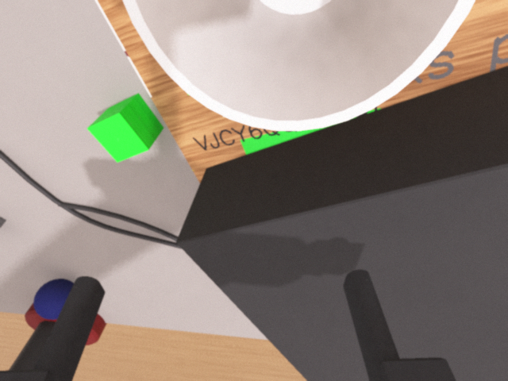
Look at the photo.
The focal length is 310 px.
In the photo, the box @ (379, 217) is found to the right of the gripper.
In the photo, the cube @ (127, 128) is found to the left of the gripper.
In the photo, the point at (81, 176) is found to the left of the gripper.
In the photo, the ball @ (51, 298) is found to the left of the gripper.
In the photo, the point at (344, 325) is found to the right of the gripper.
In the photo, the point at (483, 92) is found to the right of the gripper.
